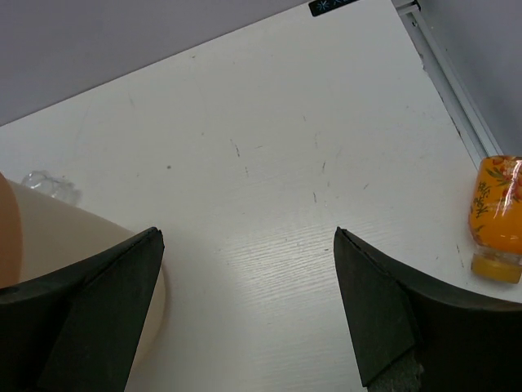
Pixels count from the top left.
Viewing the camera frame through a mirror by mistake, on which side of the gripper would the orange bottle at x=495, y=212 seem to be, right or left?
Left
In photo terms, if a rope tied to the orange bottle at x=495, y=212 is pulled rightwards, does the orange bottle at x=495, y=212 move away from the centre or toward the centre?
Away from the centre
